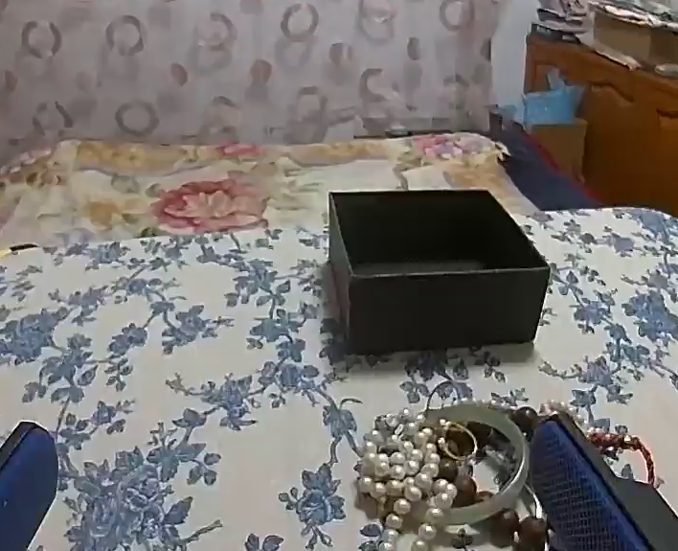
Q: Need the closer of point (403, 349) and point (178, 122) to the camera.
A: point (403, 349)
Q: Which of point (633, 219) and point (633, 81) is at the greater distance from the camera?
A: point (633, 81)
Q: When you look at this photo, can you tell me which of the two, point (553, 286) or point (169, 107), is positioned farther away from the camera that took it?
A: point (169, 107)
